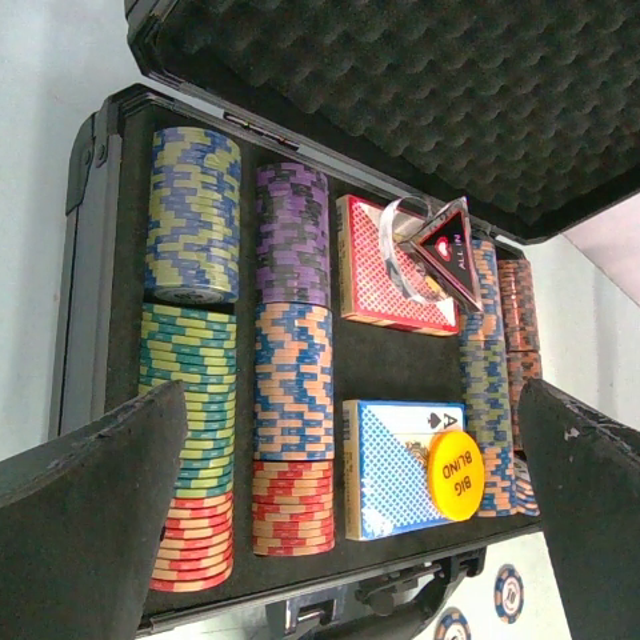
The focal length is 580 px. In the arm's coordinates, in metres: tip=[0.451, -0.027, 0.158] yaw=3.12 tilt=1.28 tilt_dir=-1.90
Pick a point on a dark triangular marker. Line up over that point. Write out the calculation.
Dark triangular marker: pixel (440, 243)
Spot straight below the gripper: (113, 432)
Offset right in the picture ~ 0.142 m
Offset up in the picture ~ 0.109 m
Picture right, in the arm's axes = (cos(yaw), sin(yaw)) = (cos(3.12), sin(3.12)) = (-1.000, 0.022)
Picture up, in the arm's axes = (-sin(yaw), cos(yaw)) = (-0.022, -1.000)
Move = offset right * picture right + offset up * picture up = 0.142 * (-1.000, 0.022) + 0.109 * (-0.022, -1.000) = (-0.144, -0.106) m
New position = tip + move = (0.451, -0.027) + (-0.144, -0.106) = (0.307, -0.133) m
Length of the move = sqrt((-0.144)**2 + (-0.106)**2) = 0.179 m
Lined up before moving (within 0.02 m)? 0.179 >= 0.02, so no
